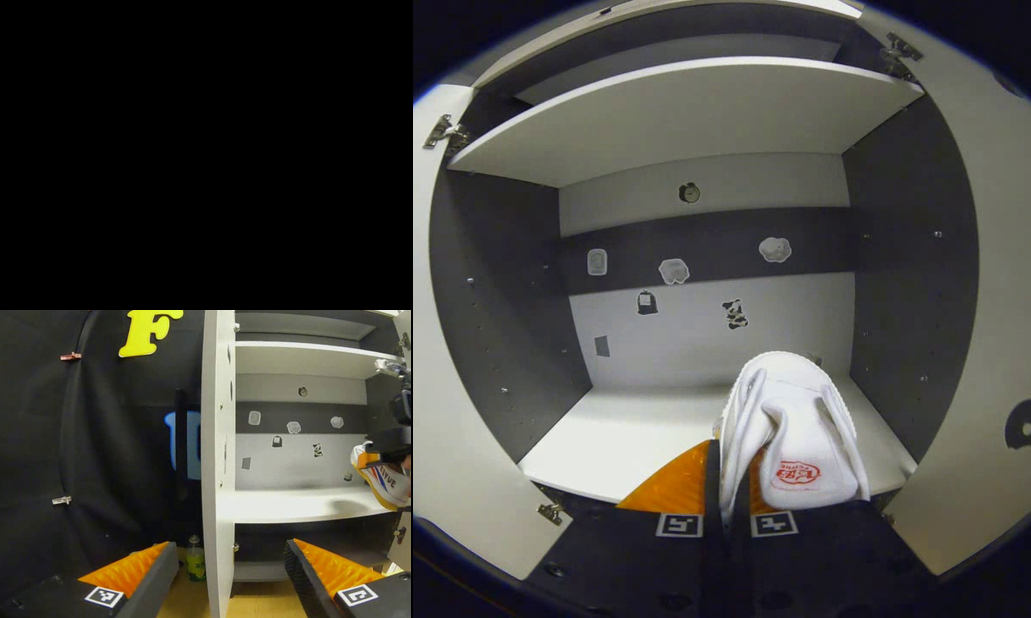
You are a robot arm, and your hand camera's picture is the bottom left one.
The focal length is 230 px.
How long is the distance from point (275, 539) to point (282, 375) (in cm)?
63.3

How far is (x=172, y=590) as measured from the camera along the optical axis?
599 mm

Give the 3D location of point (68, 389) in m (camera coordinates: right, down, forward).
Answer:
(-0.640, -0.356, 0.820)

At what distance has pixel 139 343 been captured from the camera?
832 millimetres

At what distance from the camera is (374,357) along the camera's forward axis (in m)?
0.391

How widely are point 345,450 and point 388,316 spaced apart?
54.3cm

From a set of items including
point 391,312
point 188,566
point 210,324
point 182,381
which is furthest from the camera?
point 182,381

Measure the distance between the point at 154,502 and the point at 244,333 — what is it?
830 mm

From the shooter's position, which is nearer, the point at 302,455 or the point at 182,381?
the point at 302,455

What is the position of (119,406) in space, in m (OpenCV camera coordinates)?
(-0.373, -0.271, 0.868)

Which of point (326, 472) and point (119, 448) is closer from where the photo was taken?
point (326, 472)

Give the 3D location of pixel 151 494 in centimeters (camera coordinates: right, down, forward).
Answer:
(-22.7, 14.8, 90.5)

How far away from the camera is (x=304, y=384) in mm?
658

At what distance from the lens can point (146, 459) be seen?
0.888 meters

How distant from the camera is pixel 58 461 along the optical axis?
81.6 cm

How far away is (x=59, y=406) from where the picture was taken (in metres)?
0.803

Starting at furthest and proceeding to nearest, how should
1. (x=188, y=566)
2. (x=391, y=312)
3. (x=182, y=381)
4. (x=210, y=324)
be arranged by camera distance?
(x=182, y=381) → (x=188, y=566) → (x=391, y=312) → (x=210, y=324)

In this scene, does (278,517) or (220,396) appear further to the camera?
(278,517)

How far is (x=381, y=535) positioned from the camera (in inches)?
19.24

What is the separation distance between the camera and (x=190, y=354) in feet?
2.680

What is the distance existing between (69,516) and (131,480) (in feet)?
1.238

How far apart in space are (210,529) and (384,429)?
650 millimetres

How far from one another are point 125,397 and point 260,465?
0.634m
